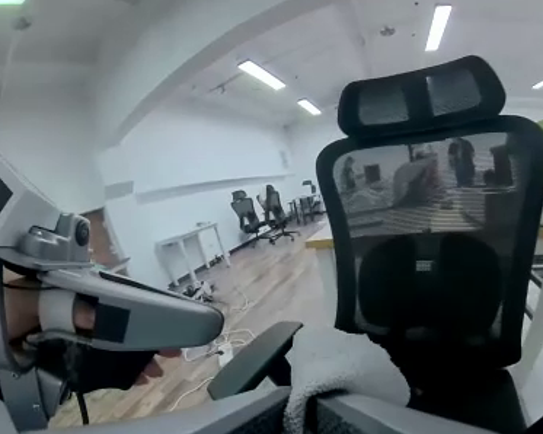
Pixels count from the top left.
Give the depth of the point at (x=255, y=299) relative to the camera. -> about 2.061 m
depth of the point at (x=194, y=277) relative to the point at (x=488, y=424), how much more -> about 2.773 m
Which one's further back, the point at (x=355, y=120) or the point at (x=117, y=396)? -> the point at (x=117, y=396)
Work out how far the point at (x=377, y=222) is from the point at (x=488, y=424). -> about 0.501 m
